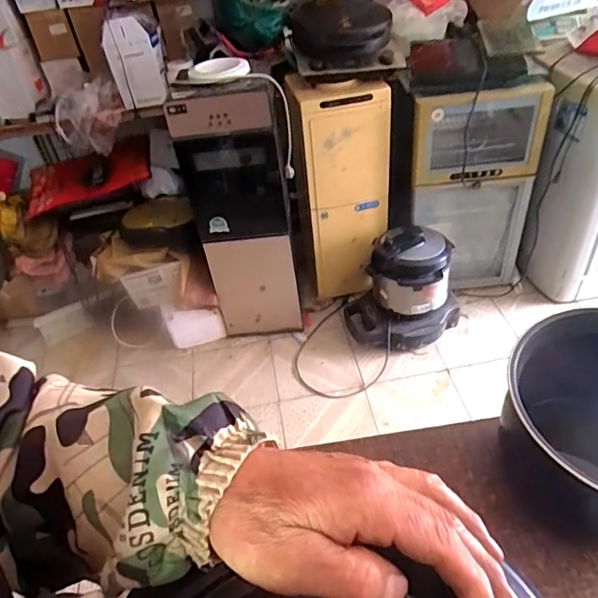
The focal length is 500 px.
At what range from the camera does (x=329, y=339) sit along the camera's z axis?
1.90 metres

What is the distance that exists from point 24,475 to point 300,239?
1.72 meters

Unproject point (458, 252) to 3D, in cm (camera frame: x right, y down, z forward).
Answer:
(65.8, -19.0, 204.3)

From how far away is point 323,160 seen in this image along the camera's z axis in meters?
1.64

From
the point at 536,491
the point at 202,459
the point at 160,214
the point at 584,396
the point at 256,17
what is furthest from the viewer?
the point at 160,214

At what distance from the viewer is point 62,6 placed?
1.62m

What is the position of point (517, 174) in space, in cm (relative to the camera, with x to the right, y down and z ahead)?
(72.7, -41.6, 164.9)

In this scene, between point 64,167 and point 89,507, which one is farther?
point 64,167

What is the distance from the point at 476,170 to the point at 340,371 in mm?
839

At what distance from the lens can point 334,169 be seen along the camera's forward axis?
1.66 metres

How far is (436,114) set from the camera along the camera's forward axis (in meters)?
1.51

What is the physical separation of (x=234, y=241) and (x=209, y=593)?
1.43 metres

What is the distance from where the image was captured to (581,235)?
5.934ft

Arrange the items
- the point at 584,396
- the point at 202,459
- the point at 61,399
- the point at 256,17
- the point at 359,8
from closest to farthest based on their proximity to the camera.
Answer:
the point at 202,459 < the point at 61,399 < the point at 584,396 < the point at 359,8 < the point at 256,17

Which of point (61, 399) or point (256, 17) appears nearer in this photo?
point (61, 399)

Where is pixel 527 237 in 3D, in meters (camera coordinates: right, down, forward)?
(0.873, -0.237, 1.896)

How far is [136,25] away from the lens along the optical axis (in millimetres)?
1578

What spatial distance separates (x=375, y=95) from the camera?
4.947 ft

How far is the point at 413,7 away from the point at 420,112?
448 mm

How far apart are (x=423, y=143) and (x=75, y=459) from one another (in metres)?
1.57

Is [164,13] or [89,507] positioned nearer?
[89,507]

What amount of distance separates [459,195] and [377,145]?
1.854 feet

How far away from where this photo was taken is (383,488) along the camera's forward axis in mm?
237
